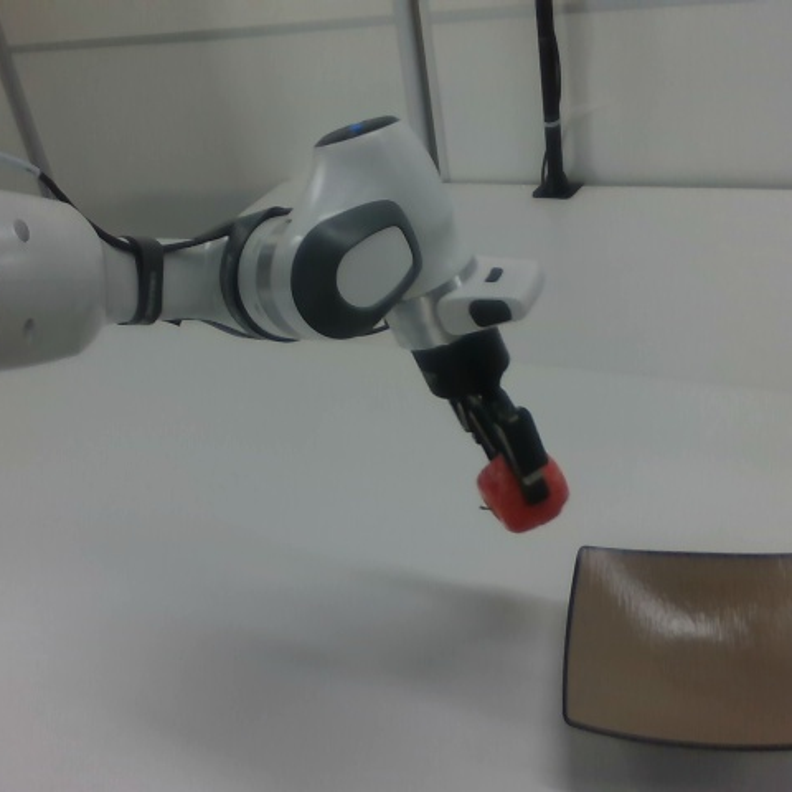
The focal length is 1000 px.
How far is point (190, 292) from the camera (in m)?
0.770
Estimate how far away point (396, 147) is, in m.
0.738
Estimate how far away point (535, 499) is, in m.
0.861
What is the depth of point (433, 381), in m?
0.832
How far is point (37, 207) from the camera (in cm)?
58.6
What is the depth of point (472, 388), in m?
0.820
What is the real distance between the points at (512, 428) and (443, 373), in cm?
7.1
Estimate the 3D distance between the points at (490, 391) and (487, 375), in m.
0.015
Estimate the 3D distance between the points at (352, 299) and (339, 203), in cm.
7.1
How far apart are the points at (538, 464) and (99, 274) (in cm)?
40.3
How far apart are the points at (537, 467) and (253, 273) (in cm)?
28.7
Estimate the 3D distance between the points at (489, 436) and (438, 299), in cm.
13.8
